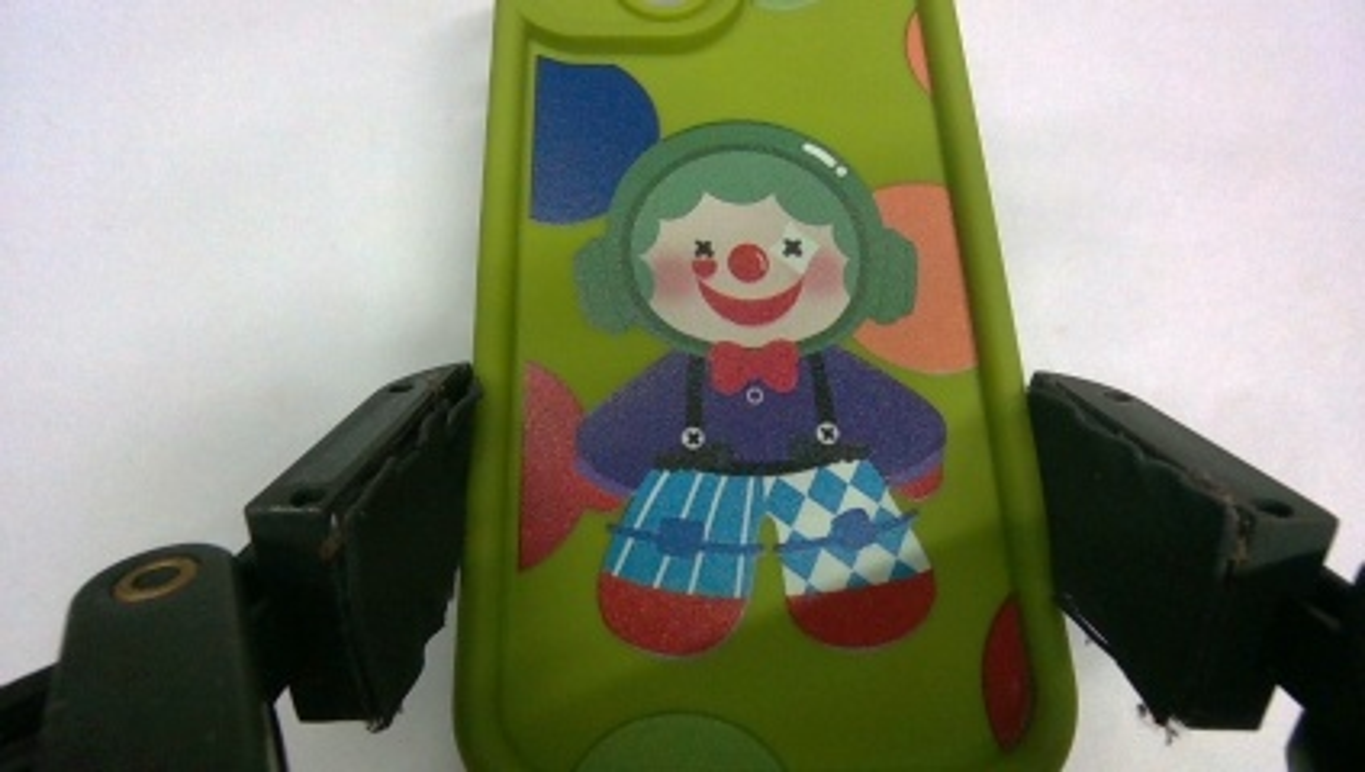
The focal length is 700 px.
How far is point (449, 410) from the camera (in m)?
0.081
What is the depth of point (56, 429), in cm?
13.1
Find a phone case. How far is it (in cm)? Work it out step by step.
Position in the image: (754, 593)
Edge pixels: (487, 386), (1022, 386)
Size in pixels = 1022 − 487 = 535 px
Actual size ≈ 6.8 cm
Distance = focal length × actual size ÷ size in pixels = 700 × 6.8 ÷ 535 = 8.9 cm
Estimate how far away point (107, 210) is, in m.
0.145
